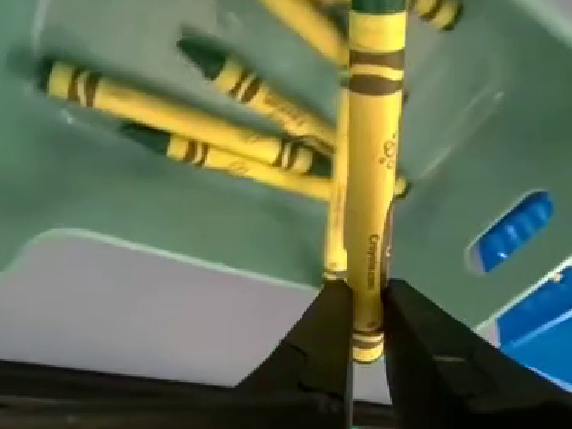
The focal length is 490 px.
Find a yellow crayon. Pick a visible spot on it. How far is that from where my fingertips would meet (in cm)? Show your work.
Where the fingertips would meet: at (369, 310), depth ≈ 10.9 cm
Yellow crayon: at (79, 85), depth ≈ 13.0 cm
Ahead = object depth − fingertip depth = 13.0 − 10.9 = 2.1 cm
Right of the fingertips ≈ -7.7 cm
Down from the fingertips ≈ -5.7 cm
Distance = √(ahead² + right² + down²) = √(2.1² + (-7.7)² + (-5.7)²) = 9.8 cm
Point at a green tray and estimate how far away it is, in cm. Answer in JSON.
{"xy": [528, 90], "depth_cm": 14.7}
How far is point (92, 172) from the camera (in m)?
0.137
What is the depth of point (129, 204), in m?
0.138
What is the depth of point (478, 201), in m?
0.159
